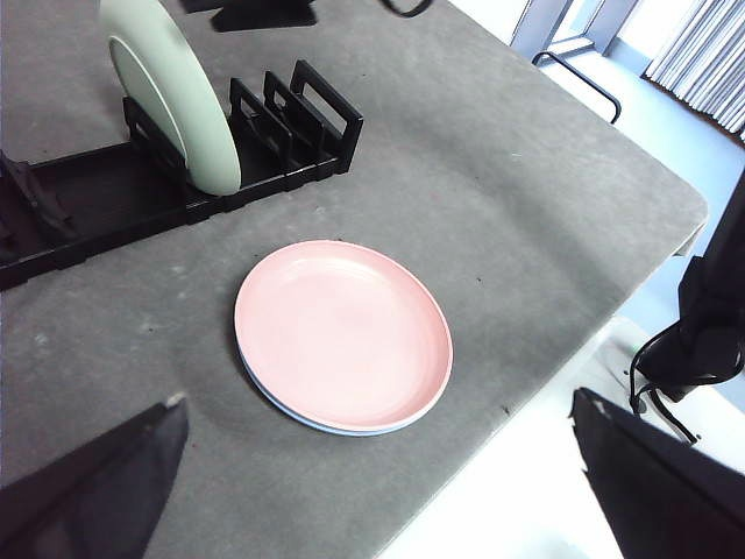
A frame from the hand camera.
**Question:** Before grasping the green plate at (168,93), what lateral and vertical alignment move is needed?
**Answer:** 16.6 centimetres left / 6.2 centimetres up

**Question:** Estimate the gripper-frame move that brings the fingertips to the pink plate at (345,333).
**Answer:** 3.5 centimetres left / 15.1 centimetres down / 34.2 centimetres forward

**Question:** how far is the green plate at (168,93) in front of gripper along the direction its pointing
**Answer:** ~33.1 centimetres

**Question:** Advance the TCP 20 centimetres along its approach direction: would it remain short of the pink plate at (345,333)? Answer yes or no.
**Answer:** Yes

